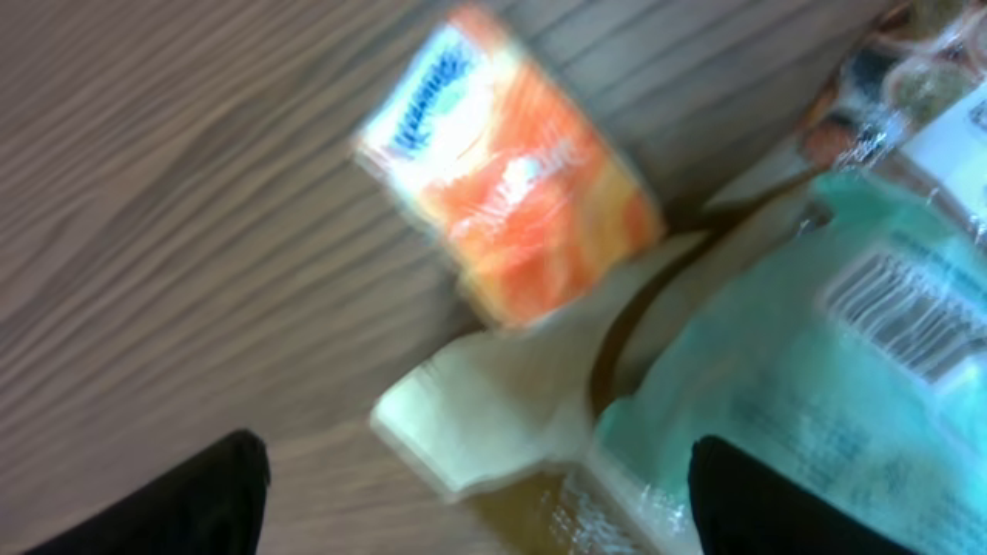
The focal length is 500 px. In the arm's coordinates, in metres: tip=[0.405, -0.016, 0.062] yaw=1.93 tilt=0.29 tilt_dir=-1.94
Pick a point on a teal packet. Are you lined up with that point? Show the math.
Teal packet: pixel (821, 369)
Spot straight below the gripper: (530, 350)
Gap right in the picture ~ 0.061 m
Gap up in the picture ~ 0.017 m, ignoring height (the point only appears below the landing spot because of the viewpoint)
Picture right, in the arm's axes = (cos(yaw), sin(yaw)) = (cos(1.93), sin(1.93)) = (-0.352, 0.936)
Picture up, in the arm's axes = (-sin(yaw), cos(yaw)) = (-0.936, -0.352)
Move = gap right * picture right + gap up * picture up = 0.061 * (-0.352, 0.936) + 0.017 * (-0.936, -0.352) = (-0.037, 0.051) m
Goal = tip + move = (0.405, -0.016) + (-0.037, 0.051) = (0.368, 0.035) m
Length of the move = sqrt((-0.037)**2 + 0.051**2) = 0.063 m
Lined up (within 0.02 m)? 0.063 >= 0.02, so no
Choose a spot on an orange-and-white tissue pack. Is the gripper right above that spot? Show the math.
Orange-and-white tissue pack: pixel (481, 145)
Spot straight below the gripper: (530, 350)
Gap right in the picture ~ -0.011 m
Gap up in the picture ~ 0.059 m
Picture right, in the arm's axes = (cos(yaw), sin(yaw)) = (cos(1.93), sin(1.93)) = (-0.352, 0.936)
Picture up, in the arm's axes = (-sin(yaw), cos(yaw)) = (-0.936, -0.352)
Move = gap right * picture right + gap up * picture up = -0.011 * (-0.352, 0.936) + 0.059 * (-0.936, -0.352) = (-0.051, -0.031) m
Goal = tip + move = (0.405, -0.016) + (-0.051, -0.031) = (0.354, -0.047) m
Length of the move = sqrt((-0.051)**2 + (-0.031)**2) = 0.060 m
Lined up (within 0.02 m)? 0.060 >= 0.02, so no
